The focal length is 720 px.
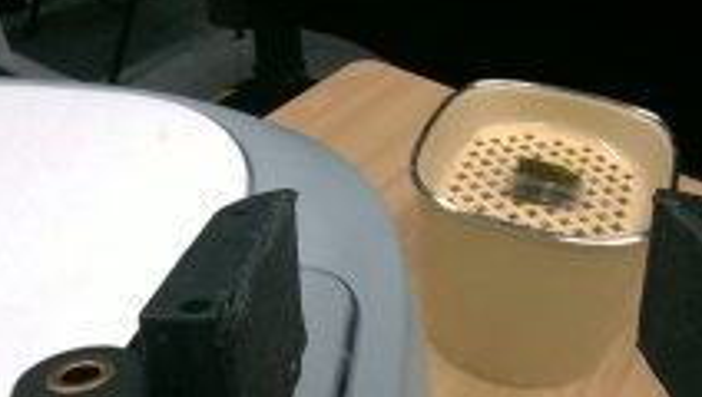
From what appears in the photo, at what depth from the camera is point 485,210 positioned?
0.401 meters

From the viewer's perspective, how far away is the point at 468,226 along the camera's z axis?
0.365 meters

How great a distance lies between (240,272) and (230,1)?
1795mm

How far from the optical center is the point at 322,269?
15.8 centimetres

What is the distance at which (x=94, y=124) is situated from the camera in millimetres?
198

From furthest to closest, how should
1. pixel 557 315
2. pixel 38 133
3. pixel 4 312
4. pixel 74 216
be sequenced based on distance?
pixel 557 315 > pixel 38 133 > pixel 74 216 > pixel 4 312

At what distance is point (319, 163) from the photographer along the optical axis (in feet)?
0.628

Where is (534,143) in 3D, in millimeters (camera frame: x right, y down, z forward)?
(116, -34, 448)

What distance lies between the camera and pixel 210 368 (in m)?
0.078

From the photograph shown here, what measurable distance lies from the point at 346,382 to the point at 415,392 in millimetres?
21

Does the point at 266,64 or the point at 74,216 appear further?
the point at 266,64

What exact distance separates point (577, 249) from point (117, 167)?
0.237m

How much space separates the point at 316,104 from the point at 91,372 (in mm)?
626

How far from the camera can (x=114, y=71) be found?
6.654ft

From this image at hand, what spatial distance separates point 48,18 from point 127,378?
2522 mm

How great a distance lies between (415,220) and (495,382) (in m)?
0.164

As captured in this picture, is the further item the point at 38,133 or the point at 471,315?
the point at 471,315

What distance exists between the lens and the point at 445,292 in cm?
40.9

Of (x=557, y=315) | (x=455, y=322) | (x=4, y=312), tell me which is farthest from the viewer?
(x=455, y=322)

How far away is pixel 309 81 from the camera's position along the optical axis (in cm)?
181.2

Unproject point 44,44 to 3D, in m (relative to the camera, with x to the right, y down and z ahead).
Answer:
(-0.877, -0.439, 2.227)

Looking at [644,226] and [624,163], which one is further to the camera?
[624,163]

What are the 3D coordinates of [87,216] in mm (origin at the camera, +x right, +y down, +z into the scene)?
(-59, 5, 168)
